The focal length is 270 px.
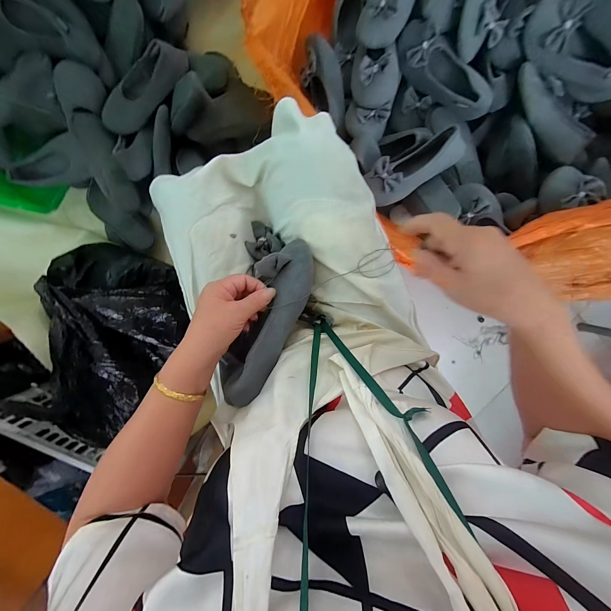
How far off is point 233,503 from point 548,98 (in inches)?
35.51

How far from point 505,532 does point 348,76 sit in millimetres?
852

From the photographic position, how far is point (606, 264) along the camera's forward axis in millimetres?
561

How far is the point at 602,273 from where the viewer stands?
58.9 centimetres

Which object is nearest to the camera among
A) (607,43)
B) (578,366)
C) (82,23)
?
(578,366)

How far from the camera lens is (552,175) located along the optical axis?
1.791 feet

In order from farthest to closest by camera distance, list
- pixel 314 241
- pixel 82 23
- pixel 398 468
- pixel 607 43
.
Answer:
pixel 82 23 → pixel 607 43 → pixel 314 241 → pixel 398 468

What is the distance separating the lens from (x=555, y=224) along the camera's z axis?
0.517 meters

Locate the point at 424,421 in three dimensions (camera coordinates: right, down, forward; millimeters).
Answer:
(100, 97, 222)

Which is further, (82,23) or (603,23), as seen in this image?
(82,23)

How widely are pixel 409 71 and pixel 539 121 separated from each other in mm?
311

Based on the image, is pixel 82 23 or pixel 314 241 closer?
pixel 314 241

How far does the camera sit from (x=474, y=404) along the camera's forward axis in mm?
878

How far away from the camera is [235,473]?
0.208m

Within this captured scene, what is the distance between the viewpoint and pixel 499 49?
1.843 feet

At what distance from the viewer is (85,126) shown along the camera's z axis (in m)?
0.620

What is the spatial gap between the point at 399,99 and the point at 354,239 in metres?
0.504

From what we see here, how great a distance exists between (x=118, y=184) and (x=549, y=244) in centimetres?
97.0

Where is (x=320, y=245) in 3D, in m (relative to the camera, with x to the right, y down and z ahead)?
(0.021, -0.084, 0.372)

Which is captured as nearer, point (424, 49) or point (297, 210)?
point (297, 210)

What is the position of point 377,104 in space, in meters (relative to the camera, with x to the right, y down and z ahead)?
(0.161, -0.449, 0.595)

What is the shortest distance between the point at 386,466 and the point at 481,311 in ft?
0.532

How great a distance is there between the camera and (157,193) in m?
0.424
